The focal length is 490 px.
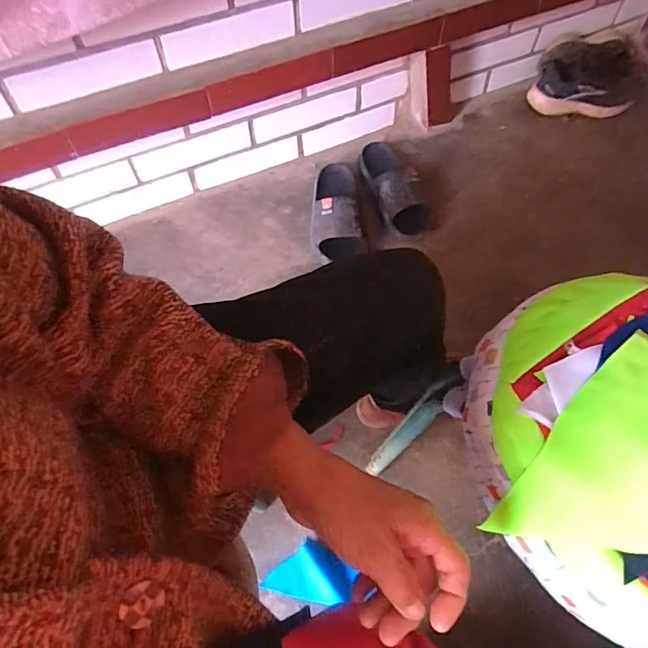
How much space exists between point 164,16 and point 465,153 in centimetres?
68.9

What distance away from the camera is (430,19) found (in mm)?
949

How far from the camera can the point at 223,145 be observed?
99.9cm

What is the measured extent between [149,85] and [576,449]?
813 mm

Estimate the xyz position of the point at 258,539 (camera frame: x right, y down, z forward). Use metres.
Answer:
(-0.098, 0.323, 0.724)

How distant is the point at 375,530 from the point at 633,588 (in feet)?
0.62

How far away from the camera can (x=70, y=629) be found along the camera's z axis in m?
0.18

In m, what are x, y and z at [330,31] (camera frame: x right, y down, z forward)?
(0.011, -0.524, 0.897)

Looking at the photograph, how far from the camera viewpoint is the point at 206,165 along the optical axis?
1.01 metres

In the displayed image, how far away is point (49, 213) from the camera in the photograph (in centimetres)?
29.0

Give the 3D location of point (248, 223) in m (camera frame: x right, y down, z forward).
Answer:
(-0.157, -0.206, 1.016)

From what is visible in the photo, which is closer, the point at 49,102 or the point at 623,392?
the point at 623,392

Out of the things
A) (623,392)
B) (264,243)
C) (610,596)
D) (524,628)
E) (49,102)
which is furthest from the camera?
(264,243)

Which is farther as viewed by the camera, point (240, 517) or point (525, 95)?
point (525, 95)

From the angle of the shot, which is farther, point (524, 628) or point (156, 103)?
point (156, 103)

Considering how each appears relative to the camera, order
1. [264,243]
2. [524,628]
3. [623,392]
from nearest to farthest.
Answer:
1. [623,392]
2. [524,628]
3. [264,243]

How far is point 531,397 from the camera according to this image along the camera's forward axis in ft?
1.24

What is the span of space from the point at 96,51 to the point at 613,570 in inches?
36.12

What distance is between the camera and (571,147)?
114.1 centimetres

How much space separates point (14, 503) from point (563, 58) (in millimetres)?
1345

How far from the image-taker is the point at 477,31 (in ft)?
3.35

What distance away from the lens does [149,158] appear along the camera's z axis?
0.94 meters

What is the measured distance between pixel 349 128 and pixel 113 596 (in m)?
1.05
